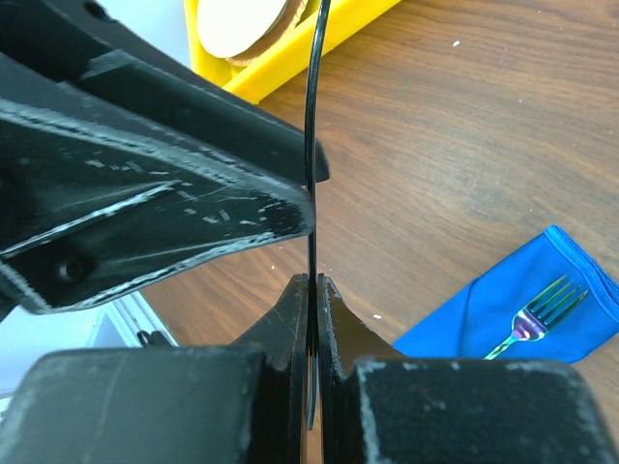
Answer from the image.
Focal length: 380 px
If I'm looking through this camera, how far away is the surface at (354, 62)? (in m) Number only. 0.427
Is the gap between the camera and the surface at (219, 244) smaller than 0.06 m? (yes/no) No.
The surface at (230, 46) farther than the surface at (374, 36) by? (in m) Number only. 0.069
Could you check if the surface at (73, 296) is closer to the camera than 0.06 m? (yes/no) No.
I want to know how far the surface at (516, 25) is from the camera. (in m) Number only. 0.327
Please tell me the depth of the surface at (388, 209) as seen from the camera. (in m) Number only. 0.384
